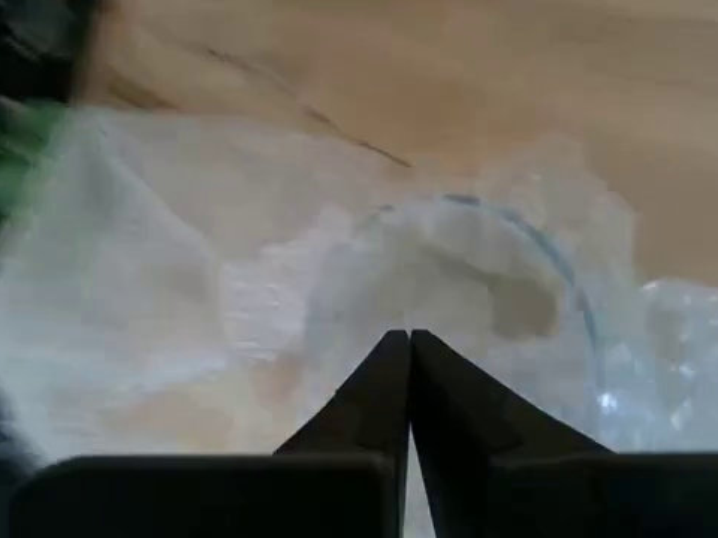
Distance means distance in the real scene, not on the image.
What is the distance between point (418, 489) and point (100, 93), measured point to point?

Roughly 44.9 centimetres.

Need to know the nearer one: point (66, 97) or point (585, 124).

Point (585, 124).

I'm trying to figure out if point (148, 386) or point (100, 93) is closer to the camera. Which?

Point (148, 386).

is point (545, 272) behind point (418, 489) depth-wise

No.

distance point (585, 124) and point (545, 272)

Roughly 6.3 centimetres.

